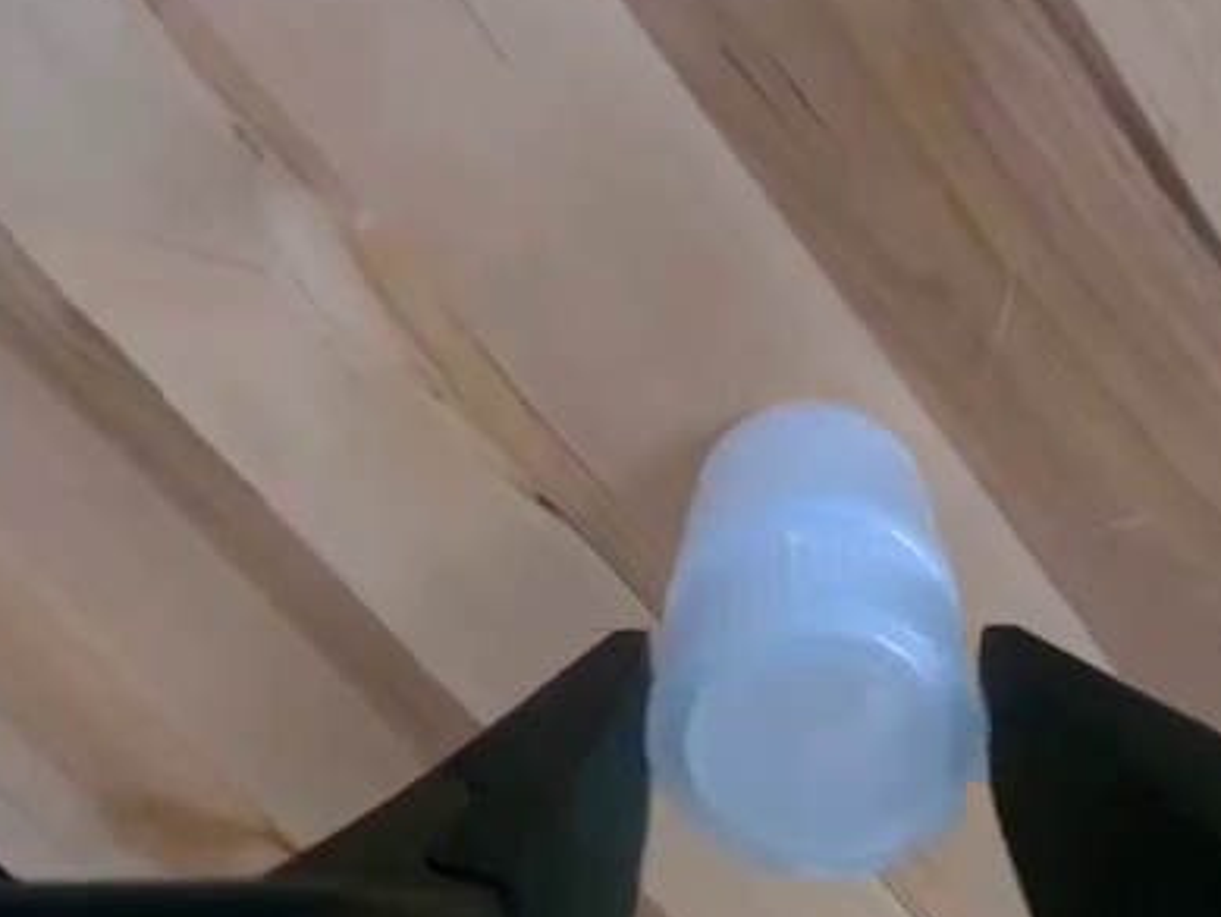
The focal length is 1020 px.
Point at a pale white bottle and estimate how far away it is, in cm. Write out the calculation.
Location: (817, 739)
Opposite edges: (656, 674), (958, 613)
Span in the image = √((958 − 656)² + (674 − 613)²) = 308 px
Actual span ≈ 3.0 cm
Distance from the camera = focal length × actual span / span in the image = 1020 × 3.0 / 308 = 9.9 cm
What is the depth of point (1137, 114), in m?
0.130
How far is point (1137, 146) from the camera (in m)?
0.131
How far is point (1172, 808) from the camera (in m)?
0.068
